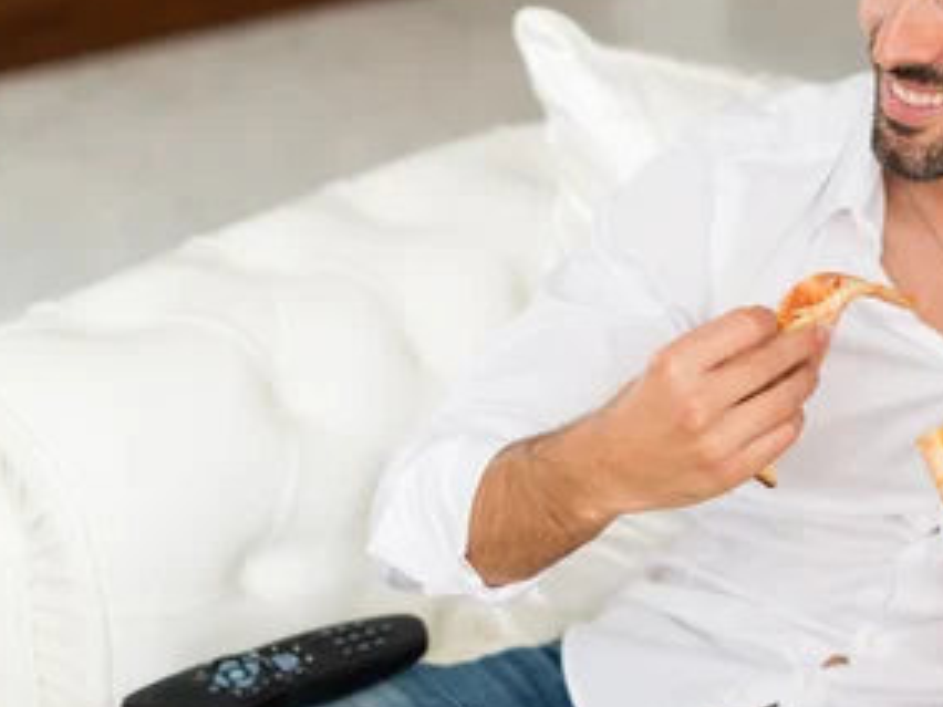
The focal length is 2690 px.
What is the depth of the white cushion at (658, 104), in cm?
240.8
